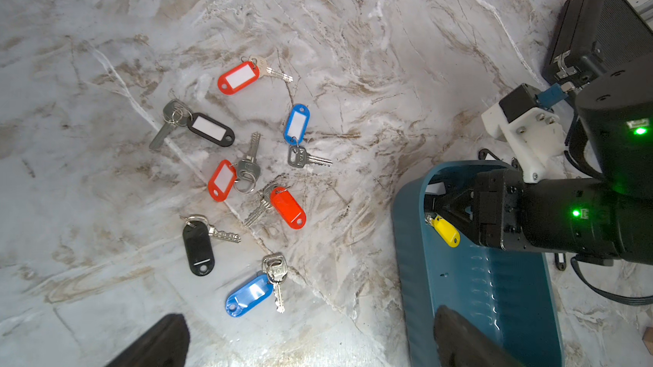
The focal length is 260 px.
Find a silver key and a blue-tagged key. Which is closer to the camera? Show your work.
Silver key: at (176, 113), depth ~ 25.7 cm
Blue-tagged key: at (298, 117), depth ~ 29.5 cm
Comparison: 25.7 < 29.5
Closer to the camera: silver key
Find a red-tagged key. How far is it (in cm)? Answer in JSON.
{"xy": [222, 180], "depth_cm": 24.2}
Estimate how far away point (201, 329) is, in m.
0.23
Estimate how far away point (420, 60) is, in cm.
37.3
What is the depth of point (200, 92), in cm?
26.9
